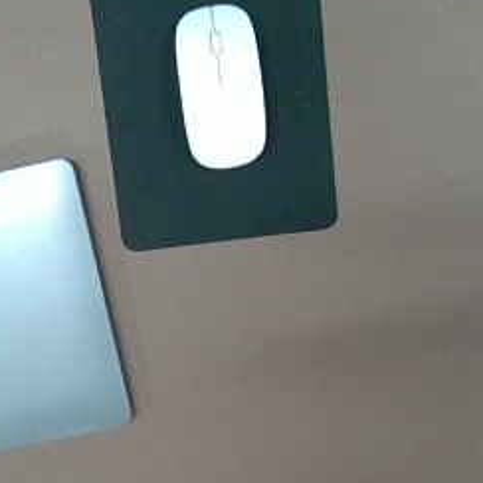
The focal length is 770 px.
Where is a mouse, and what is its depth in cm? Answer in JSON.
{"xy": [218, 56], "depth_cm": 53.9}
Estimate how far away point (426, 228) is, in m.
0.582
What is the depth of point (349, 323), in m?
0.600
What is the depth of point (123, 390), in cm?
60.9
